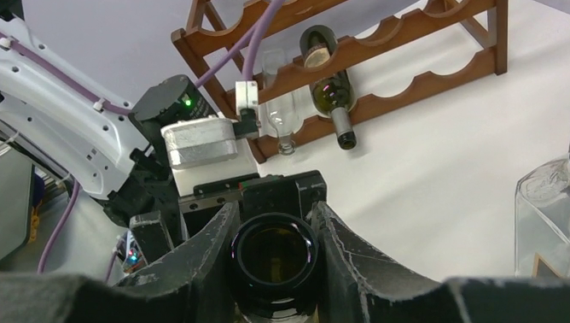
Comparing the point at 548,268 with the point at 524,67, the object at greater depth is the point at 524,67.
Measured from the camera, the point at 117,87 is 800 millimetres away.
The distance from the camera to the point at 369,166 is 564 millimetres.
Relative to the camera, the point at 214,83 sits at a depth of 546 millimetres.
